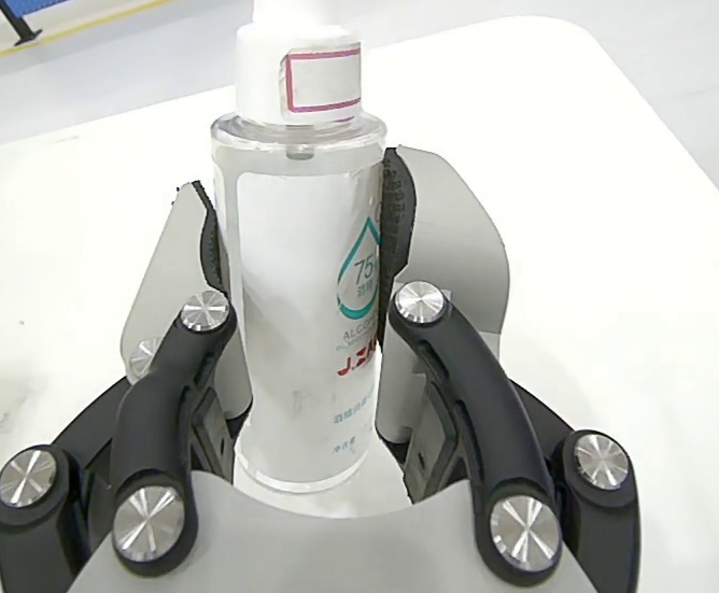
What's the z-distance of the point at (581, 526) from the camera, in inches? 2.8 in
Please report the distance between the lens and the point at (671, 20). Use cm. 129.6 cm
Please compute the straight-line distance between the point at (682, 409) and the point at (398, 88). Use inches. 8.5 in
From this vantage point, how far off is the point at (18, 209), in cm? 32.0 cm
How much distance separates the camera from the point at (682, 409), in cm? 15.9 cm
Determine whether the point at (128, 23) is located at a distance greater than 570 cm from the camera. No
